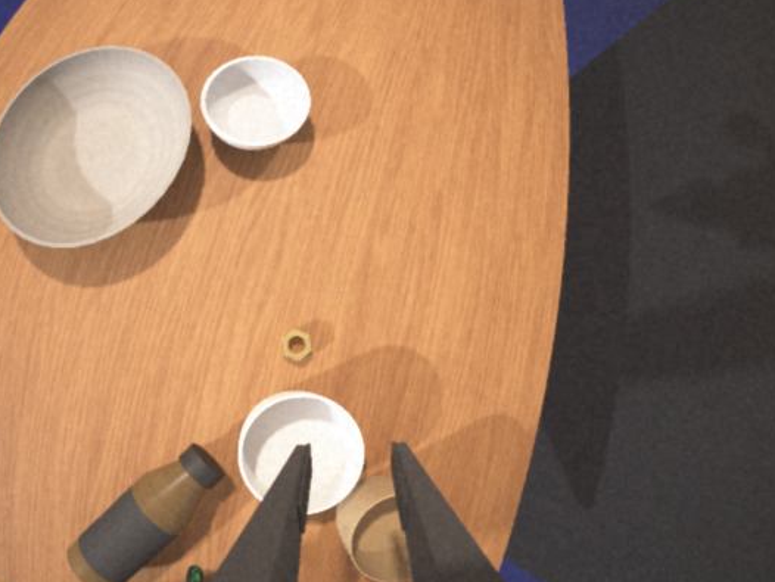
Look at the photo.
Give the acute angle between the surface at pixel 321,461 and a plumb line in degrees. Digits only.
90
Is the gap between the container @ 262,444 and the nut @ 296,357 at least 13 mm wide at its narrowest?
Yes
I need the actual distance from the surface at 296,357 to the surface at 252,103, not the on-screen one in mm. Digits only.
200
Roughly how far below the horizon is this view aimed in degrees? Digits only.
69
